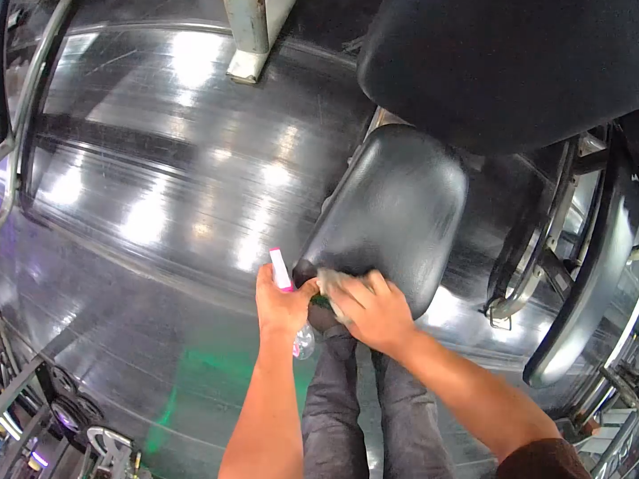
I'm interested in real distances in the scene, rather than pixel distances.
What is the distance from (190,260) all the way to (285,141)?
0.509 meters

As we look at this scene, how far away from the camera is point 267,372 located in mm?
295

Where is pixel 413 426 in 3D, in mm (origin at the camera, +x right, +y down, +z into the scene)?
(200, 400, 465)

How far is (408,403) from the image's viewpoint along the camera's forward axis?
0.535 m

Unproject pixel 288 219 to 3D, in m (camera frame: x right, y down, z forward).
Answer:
(-0.095, -0.062, 0.844)

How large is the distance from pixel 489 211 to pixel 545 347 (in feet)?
1.824

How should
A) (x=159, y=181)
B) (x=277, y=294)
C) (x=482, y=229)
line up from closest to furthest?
1. (x=277, y=294)
2. (x=159, y=181)
3. (x=482, y=229)

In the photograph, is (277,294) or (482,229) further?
(482,229)

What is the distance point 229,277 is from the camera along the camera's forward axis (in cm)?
88.2

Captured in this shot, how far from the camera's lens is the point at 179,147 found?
2.611 ft

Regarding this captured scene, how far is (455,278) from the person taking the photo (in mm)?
939

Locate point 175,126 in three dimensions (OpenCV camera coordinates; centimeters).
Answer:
(-48.5, -38.5, 77.9)

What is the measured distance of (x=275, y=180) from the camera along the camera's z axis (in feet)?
2.700

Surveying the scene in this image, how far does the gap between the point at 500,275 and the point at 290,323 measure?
100.1 cm

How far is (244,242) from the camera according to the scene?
2.813 ft

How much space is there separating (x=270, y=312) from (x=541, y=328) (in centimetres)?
148.6

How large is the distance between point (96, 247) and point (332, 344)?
101.5 centimetres

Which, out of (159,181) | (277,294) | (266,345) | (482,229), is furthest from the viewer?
(482,229)

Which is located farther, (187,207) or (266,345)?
(187,207)

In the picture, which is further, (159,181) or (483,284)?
(483,284)

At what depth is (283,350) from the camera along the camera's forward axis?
0.327m

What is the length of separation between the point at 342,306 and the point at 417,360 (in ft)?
0.425

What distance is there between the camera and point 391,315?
14.10 inches
